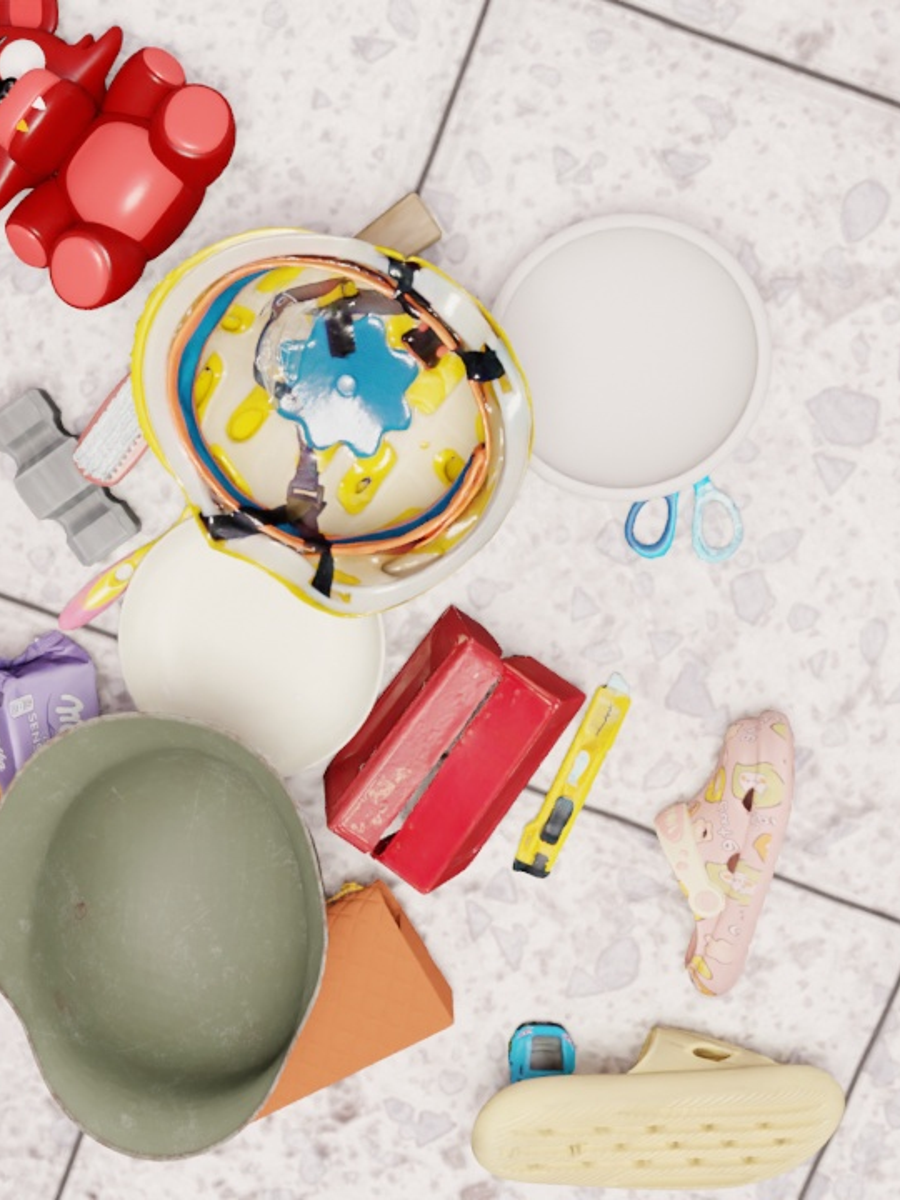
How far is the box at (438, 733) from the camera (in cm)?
99.0
